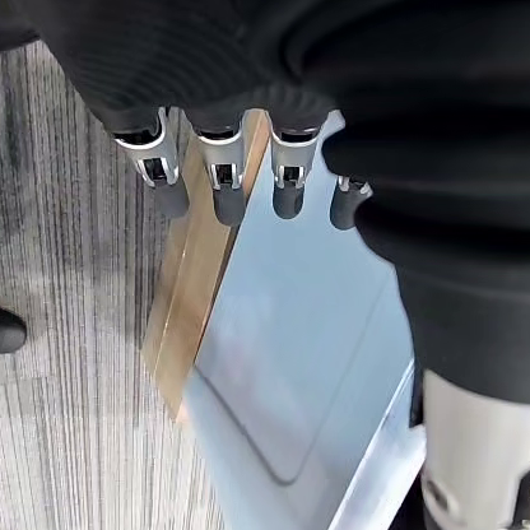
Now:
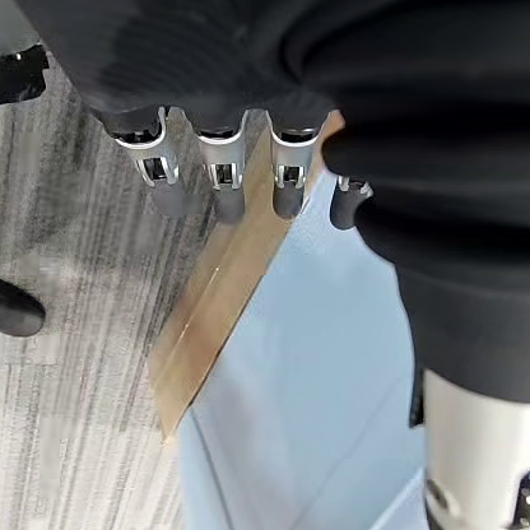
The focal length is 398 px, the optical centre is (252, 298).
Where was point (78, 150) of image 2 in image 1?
[13, 152]
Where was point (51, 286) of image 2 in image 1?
[24, 296]
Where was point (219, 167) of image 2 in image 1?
on the gripper
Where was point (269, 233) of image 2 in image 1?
hidden
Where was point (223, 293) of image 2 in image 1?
[197, 264]
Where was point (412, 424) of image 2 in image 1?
on the gripper
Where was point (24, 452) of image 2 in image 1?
[43, 468]
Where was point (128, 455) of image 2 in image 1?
[147, 449]
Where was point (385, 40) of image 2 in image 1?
on the gripper
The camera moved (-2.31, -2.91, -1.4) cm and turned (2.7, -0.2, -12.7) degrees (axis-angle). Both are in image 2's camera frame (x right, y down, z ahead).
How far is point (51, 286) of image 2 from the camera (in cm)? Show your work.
Match in image 1: (24, 296)
Lens distortion: small
With the camera's turn undone = (24, 296) rotated by (-2.7, 0.2, 12.7) degrees = (30, 265)
Shift in x = 30 - 51 = -21 px
Pixels from centre = 30 - 252 = -222 px
Depth = (focal length * move right - pixels from centre * move ahead) / shift = (398 * (-2.31) - (-222) * (-1.4)) / (-21) = (-919.38 - 310.8) / (-21) = -1230.18 / (-21) = 58.6 cm
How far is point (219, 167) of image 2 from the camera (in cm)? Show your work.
Match in image 1: it moves with the camera, so can't triangulate
Depth by eye ≈ 15.9 cm
